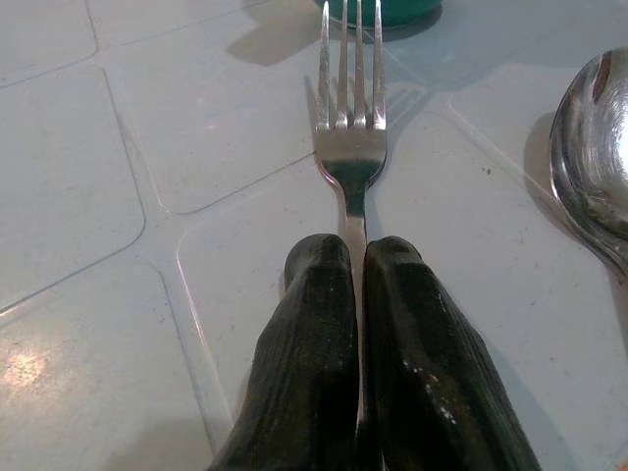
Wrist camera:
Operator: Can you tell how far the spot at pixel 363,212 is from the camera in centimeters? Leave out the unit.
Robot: 11.9
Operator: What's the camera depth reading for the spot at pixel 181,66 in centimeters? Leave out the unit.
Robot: 16.6
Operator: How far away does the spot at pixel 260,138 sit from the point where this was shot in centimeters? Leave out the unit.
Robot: 13.8
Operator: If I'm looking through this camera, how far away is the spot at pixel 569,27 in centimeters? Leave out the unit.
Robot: 18.4
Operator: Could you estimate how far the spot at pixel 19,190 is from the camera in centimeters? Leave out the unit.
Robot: 12.6
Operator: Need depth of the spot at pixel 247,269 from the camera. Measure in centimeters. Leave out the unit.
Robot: 10.8
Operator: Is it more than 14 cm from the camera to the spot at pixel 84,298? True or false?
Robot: false
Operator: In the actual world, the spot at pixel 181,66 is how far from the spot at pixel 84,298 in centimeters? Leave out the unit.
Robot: 10.7
